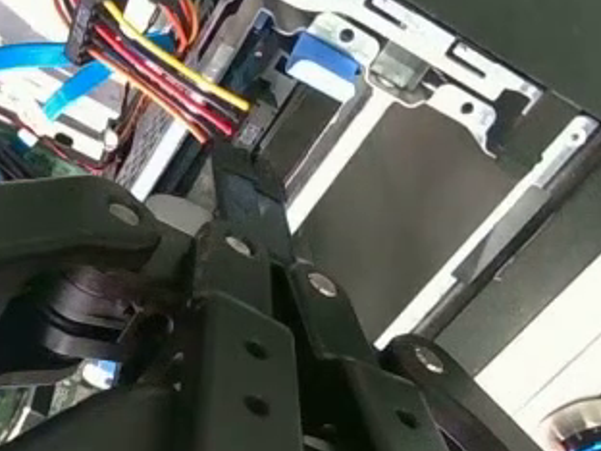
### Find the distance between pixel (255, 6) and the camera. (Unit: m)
0.194 metres

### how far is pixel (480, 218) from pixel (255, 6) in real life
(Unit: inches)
3.2 inches

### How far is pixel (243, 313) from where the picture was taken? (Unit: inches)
3.8 inches

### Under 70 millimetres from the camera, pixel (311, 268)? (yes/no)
no

